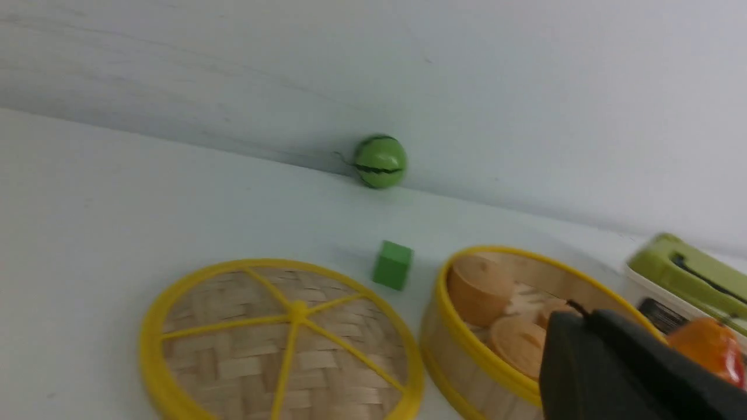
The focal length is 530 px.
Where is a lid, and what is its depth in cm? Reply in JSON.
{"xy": [280, 344], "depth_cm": 38.5}
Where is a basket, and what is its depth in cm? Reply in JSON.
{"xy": [461, 361], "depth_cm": 41.1}
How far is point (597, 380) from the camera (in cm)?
9.0
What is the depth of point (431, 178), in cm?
81.7
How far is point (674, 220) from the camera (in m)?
0.907
